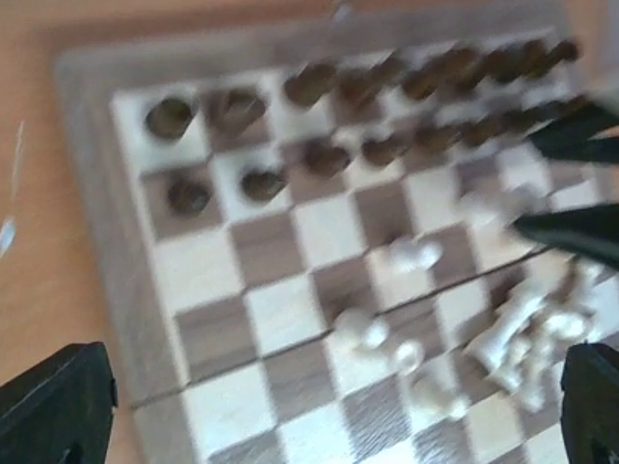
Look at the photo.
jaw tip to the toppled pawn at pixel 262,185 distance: 16 centimeters.
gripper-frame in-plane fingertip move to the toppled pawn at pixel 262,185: Left 3 centimeters; down 4 centimeters.
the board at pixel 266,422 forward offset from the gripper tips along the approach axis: 11 centimeters.
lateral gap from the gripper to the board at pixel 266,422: Left 3 centimeters.
